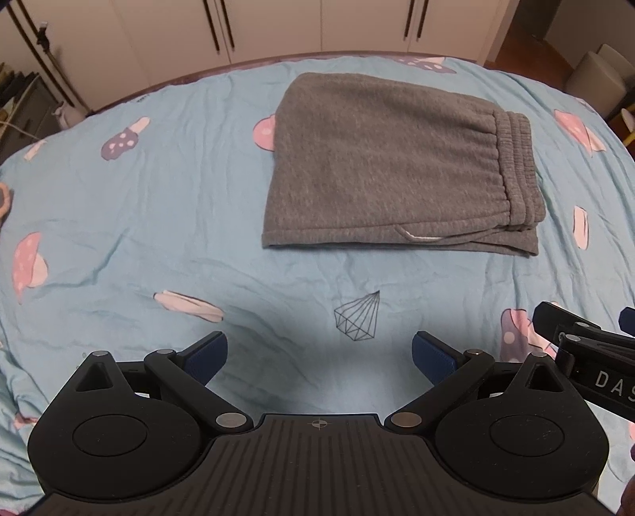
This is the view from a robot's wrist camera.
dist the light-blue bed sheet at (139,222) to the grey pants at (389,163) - 0.365 m.
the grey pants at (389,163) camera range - 0.346 m.
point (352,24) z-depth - 1.036 m.
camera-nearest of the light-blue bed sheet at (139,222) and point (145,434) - Point (145,434).
